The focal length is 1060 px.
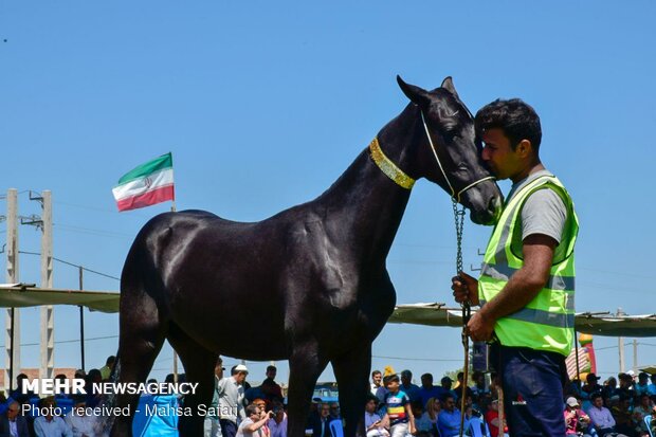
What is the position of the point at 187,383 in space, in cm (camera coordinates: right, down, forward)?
(-106, 125, 803)

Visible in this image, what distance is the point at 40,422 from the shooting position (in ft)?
46.0

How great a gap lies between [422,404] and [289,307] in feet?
38.9

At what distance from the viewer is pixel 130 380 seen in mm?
7973

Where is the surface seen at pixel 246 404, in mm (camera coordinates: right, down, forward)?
(-1256, 2852, 16281)

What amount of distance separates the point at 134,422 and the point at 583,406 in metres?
11.8

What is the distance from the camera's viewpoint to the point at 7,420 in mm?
14016

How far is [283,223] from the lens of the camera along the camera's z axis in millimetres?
7230

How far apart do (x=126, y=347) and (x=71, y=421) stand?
266 inches

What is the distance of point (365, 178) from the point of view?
6.93 meters

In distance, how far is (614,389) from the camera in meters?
24.5

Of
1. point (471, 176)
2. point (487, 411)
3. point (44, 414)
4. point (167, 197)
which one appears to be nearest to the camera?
point (471, 176)

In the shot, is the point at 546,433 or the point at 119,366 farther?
the point at 119,366

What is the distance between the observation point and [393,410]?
658 inches

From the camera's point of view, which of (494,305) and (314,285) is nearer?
(494,305)

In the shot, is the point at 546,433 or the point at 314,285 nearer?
the point at 546,433

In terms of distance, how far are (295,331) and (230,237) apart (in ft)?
3.73

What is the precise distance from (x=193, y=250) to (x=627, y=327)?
68.4 ft

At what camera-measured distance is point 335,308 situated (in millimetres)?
6613

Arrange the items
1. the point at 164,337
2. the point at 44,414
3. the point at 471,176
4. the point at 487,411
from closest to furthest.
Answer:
1. the point at 471,176
2. the point at 164,337
3. the point at 44,414
4. the point at 487,411

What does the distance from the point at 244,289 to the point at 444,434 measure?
405 inches

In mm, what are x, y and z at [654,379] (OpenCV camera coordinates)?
(7868, 3877, 25625)

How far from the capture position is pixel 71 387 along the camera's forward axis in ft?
50.6
